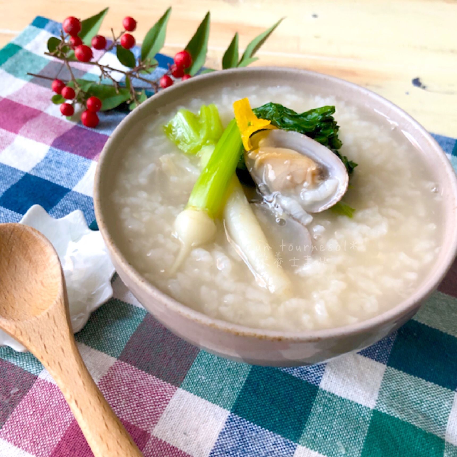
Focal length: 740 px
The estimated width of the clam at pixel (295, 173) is three centimetres.
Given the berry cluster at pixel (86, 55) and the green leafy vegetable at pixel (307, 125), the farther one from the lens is the berry cluster.
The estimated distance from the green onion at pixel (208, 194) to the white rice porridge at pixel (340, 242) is five centimetres.
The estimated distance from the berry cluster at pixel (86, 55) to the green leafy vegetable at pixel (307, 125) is thirteen centimetres.
